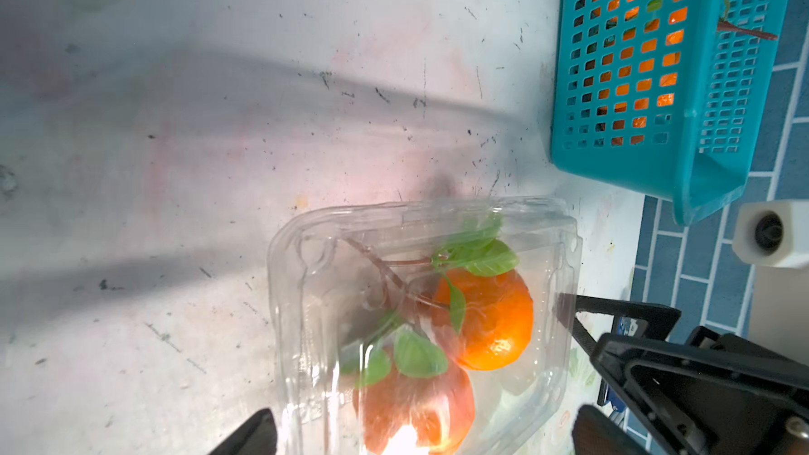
Along the gripper's pointing direction, how far is the fingertip plane from the teal basket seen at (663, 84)?
0.145 m

To aim at the teal basket, where should the TCP go, across and up or down?
right by 0.146 m / up by 0.082 m

